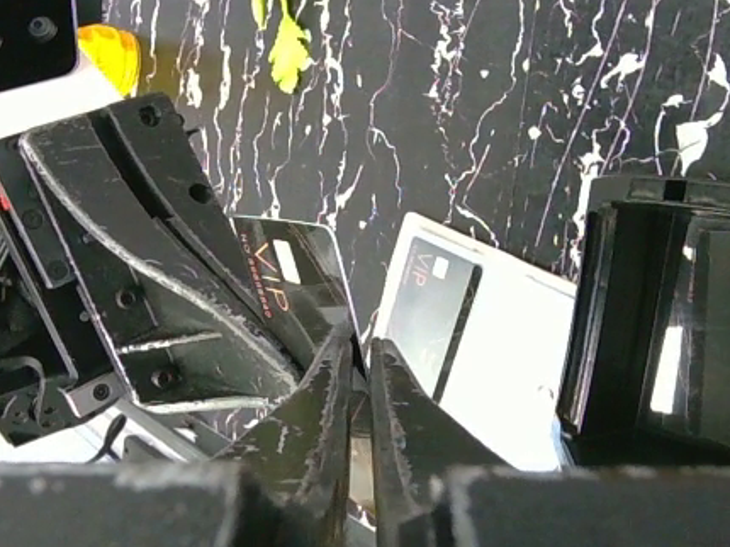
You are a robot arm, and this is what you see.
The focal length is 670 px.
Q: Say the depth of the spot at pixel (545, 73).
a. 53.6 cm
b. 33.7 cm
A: b
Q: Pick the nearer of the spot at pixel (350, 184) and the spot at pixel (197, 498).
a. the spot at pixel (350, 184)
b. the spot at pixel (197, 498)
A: b
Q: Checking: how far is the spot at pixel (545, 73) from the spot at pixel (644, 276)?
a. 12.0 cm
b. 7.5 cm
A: a
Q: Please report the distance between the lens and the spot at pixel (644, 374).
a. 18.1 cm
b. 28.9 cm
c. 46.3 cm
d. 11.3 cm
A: b
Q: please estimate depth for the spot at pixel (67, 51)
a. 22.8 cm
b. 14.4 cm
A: a
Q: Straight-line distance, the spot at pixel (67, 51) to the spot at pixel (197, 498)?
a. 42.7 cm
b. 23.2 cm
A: b
